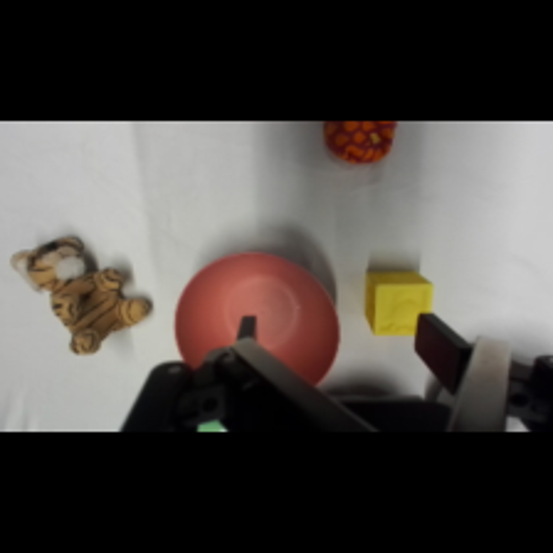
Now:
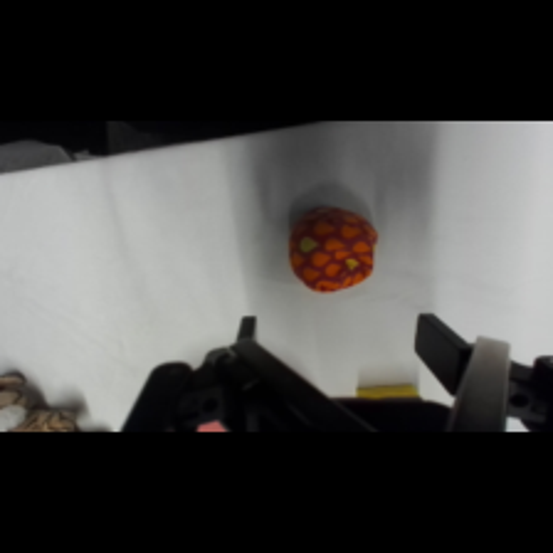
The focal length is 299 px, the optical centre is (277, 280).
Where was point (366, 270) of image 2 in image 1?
[384, 144]
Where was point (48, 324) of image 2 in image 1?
[108, 194]
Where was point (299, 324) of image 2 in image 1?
[322, 207]
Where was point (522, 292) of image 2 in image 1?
[511, 188]
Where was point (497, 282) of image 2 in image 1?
[491, 178]
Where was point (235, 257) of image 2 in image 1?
[274, 142]
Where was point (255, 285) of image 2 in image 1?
[288, 168]
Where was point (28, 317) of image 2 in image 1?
[92, 186]
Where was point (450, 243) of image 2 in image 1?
[454, 139]
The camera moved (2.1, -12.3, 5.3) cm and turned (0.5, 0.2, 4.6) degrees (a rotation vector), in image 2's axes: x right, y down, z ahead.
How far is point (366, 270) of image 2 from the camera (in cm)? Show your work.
In image 1: (384, 144)
Lens distortion: small
With the camera's turn undone = (384, 144) rotated by (-0.5, -0.2, -4.6) degrees = (371, 139)
Parallax in y = 139 - 270 = -131 px
Pixels from centre = 139 - 280 = -141 px
Depth = (focal length * move down - pixels from centre * move ahead) / parallax = (299 * (-12.3) - (-141) * 5.3) / (-131) = (-3677.7 - (-747.3)) / (-131) = -2930.4 / (-131) = 22.4 cm
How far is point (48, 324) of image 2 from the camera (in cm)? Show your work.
In image 1: (108, 194)
Lens distortion: small
With the camera's turn undone = (108, 194) rotated by (-0.5, -0.2, -4.6) degrees = (101, 210)
Parallax in y = 210 - 324 = -114 px
Pixels from centre = 210 - 280 = -70 px
Depth = (focal length * move down - pixels from centre * move ahead) / parallax = (299 * (-12.3) - (-70) * 5.3) / (-114) = (-3677.7 - (-371)) / (-114) = -3306.7 / (-114) = 29.0 cm
